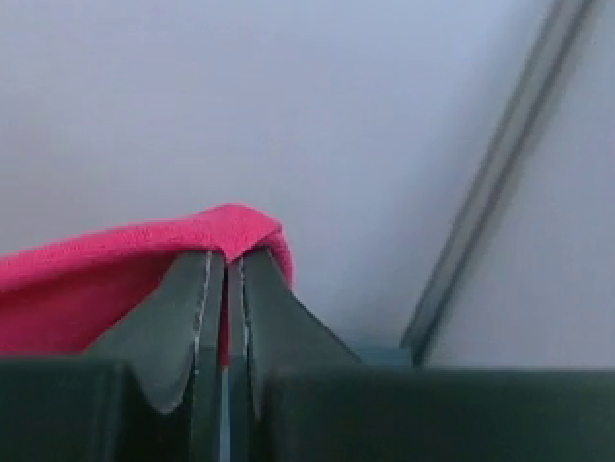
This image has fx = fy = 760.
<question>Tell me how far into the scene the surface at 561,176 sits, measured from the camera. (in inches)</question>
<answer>I'd estimate 25.3in.</answer>
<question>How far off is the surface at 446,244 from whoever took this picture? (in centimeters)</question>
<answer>It's about 80.5cm away.</answer>
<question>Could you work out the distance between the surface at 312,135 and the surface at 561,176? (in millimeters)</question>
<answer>The distance is about 222mm.</answer>
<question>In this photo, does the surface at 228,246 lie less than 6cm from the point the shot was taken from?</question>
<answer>no</answer>
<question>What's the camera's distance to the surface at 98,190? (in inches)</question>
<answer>It's about 29.8in away.</answer>
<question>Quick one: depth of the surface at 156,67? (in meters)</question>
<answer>Somewhere near 0.671m.</answer>
